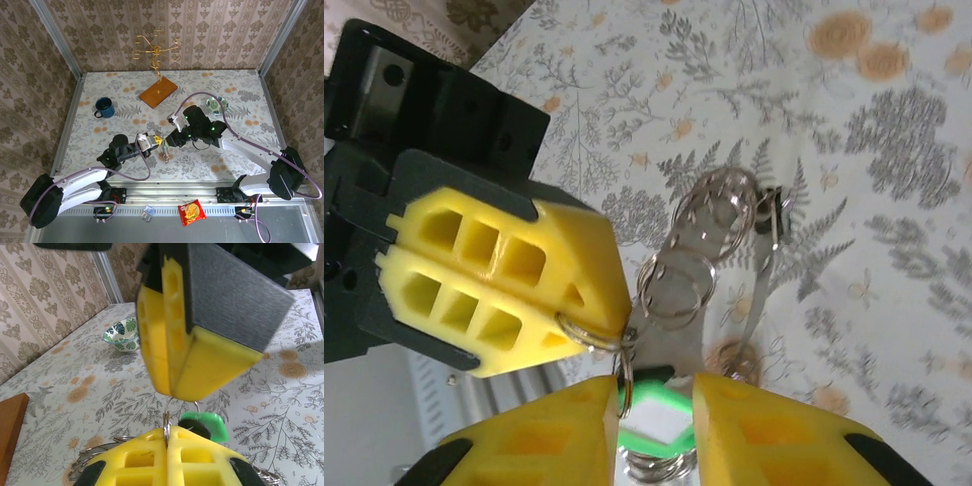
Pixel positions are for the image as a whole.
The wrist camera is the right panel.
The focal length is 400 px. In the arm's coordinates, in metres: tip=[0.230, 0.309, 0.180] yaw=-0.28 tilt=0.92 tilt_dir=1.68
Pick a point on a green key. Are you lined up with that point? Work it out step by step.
Green key: pixel (648, 403)
Going straight down, the gripper lands at: (684, 394)
Gap right in the image ≈ -0.011 m
Gap up in the image ≈ -0.002 m
Image right, in the arm's axes = (cos(yaw), sin(yaw)) = (cos(-0.28), sin(-0.28)) = (0.961, -0.276)
Image up, in the arm's axes = (-sin(yaw), cos(yaw)) = (0.276, 0.961)
Move = gap right · image right + gap up · image up = -0.011 · (0.961, -0.276) + (-0.002) · (0.276, 0.961) = (-0.011, 0.001) m
New position = tip + move = (0.230, 0.309) + (-0.011, 0.001) = (0.219, 0.310) m
Distance to move = √((-0.011)² + 0.001²) = 0.011 m
Lined up (within 0.02 m)? 0.011 < 0.02, so yes
